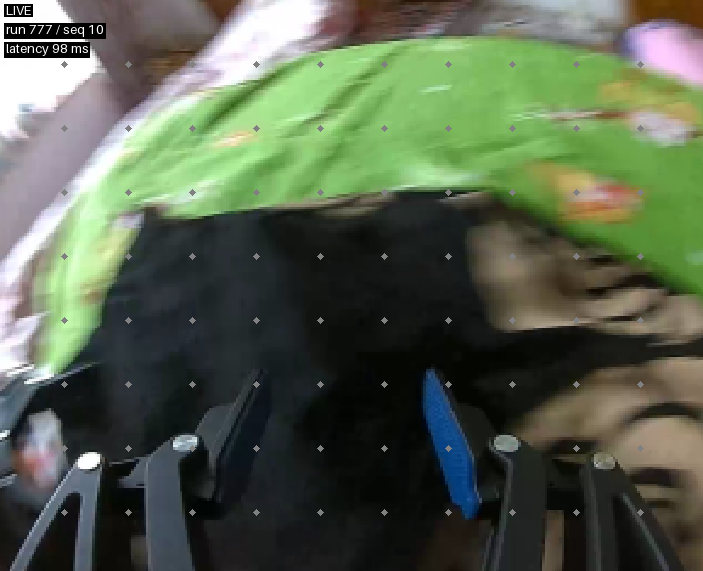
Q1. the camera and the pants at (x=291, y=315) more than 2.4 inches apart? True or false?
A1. True

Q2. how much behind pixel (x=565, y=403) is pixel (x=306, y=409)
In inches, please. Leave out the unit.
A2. 1.2

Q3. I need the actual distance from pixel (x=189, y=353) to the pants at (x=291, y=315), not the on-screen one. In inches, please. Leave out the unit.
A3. 2.5

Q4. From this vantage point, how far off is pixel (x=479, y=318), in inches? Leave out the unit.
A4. 4.6

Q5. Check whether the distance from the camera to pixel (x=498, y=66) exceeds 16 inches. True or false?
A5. False

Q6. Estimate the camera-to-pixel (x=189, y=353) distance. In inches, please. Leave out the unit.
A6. 6.2

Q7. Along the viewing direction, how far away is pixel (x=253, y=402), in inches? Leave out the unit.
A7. 3.8

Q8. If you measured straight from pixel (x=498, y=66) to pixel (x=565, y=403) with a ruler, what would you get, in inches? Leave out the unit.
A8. 11.3

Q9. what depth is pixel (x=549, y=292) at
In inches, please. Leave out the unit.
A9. 4.3

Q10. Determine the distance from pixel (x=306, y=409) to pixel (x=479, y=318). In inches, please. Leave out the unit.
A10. 2.8

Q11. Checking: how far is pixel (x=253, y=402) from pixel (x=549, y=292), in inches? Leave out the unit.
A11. 4.2

